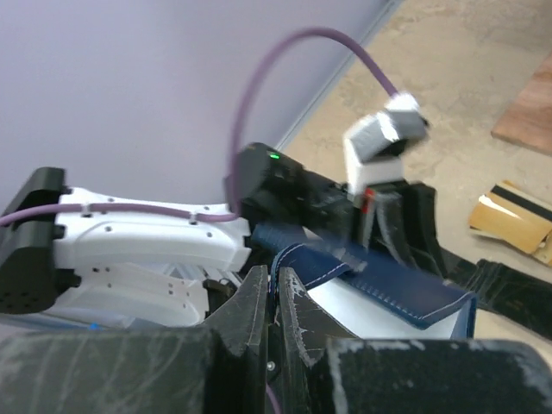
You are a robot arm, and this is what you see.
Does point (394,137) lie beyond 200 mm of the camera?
yes
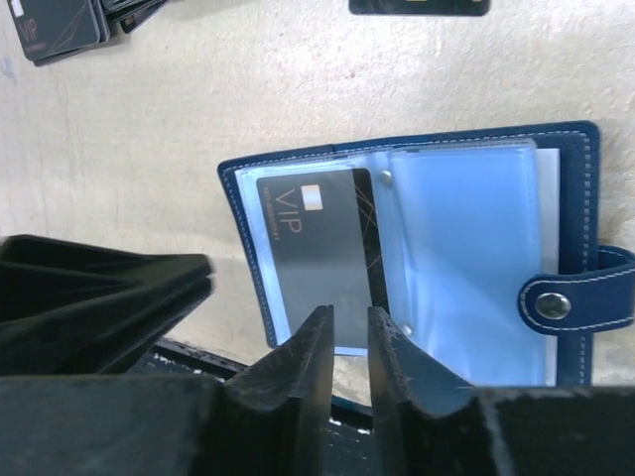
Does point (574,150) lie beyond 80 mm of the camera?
yes
